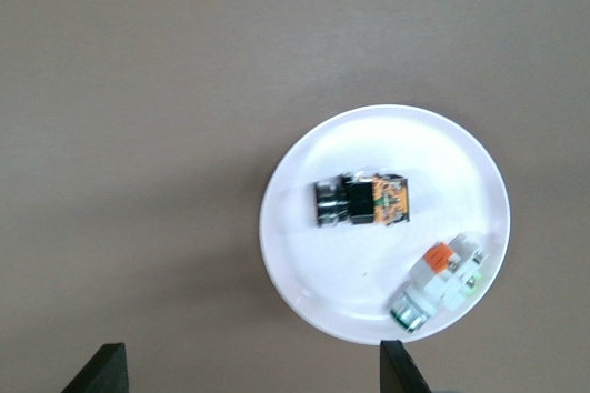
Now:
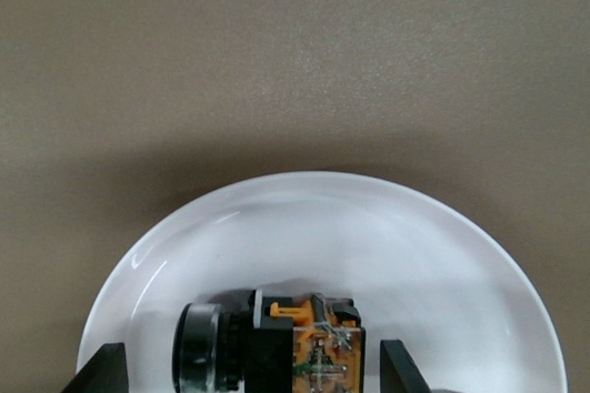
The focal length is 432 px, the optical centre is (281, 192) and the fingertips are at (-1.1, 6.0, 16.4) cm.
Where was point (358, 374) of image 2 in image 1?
[405, 201]
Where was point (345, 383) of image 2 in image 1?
[399, 207]
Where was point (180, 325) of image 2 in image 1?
[316, 191]
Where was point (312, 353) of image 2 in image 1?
[382, 193]
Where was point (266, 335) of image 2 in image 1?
[359, 186]
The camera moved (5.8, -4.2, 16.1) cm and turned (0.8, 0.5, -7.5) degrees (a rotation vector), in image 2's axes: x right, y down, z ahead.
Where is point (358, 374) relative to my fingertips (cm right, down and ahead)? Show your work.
Match in image 1: (405, 201)
Lens distortion: small
Without the rotation = (405, 201) rotated by (-0.8, -0.5, 7.5) degrees = (398, 223)
Shift in y = 223 − 374 = -151 px
Pixels from centre = 223 − 192 = 31 px
Depth = (focal length × move down − pixels from centre × move ahead) ÷ shift = (432 × (-4.2) − 31 × 16.1) ÷ (-151) = (-1814.4 − 499.1) ÷ (-151) = -2313.5 ÷ (-151) = 15.3 cm
Right of the camera = (x − centre x) × depth ÷ focal length = (358 − 281) × 15.3 ÷ 432 = 2.7 cm
Down from the camera = (y − centre y) × depth ÷ focal length = (374 − 192) × 15.3 ÷ 432 = 6.4 cm
From the fingertips = (right, down, depth) − fingertips = (2.7, 6.4, 15.3) − (-1.1, 6.0, 16.4) = (3.8, 0.4, -1.1) cm
Between the fingers? maybe
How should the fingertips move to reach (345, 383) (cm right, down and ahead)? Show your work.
Match in image 1: (399, 207)
Lens distortion: small
Without the rotation = (399, 207) rotated by (-0.8, -0.5, 7.5) degrees = (392, 228)
Shift in y = 228 − 383 = -155 px
Pixels from centre = 228 − 192 = 36 px
Depth = (focal length × move down − pixels from centre × move ahead) ÷ shift = (432 × (-4.2) − 36 × 16.1) ÷ (-155) = (-1814.4 − 579.6) ÷ (-155) = -2394 ÷ (-155) = 15.4 cm
Right of the camera = (x − centre x) × depth ÷ focal length = (345 − 281) × 15.4 ÷ 432 = 2.3 cm
Down from the camera = (y − centre y) × depth ÷ focal length = (383 − 192) × 15.4 ÷ 432 = 6.8 cm
From the fingertips = (right, down, depth) − fingertips = (2.3, 6.8, 15.4) − (-1.1, 6.0, 16.4) = (3.4, 0.8, -1.0) cm
Between the fingers? maybe
